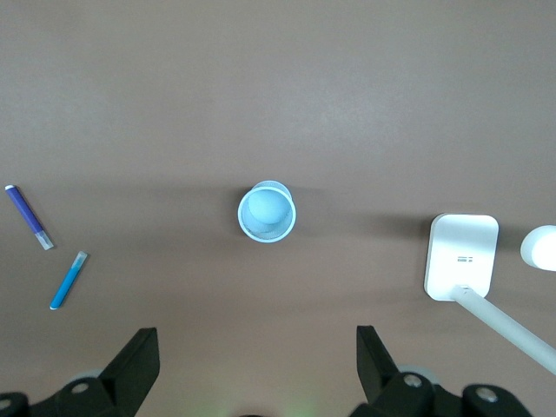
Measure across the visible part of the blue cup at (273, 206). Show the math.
Real span ≈ 9.5 cm
Edge pixels: (246, 234), (289, 192)
Span in pixels = sqrt((289 - 246)^2 + (234 - 192)^2) = 60 px
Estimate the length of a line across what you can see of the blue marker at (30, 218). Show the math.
Real span ≈ 13.3 cm
Edge pixels: (8, 185), (50, 248)
Span in pixels = sqrt((50 - 8)^2 + (248 - 185)^2) = 76 px
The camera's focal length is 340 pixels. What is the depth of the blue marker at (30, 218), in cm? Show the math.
Depth = focal length * real span / span in pixels = 340 * 13.3 / 76 = 59.5 cm
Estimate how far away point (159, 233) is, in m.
0.625
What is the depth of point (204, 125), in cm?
58.5
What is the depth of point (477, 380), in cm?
68.0
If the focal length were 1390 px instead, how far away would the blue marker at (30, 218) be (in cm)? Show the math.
Depth = focal length * real span / span in pixels = 1390 * 13.3 / 76 = 243.2 cm
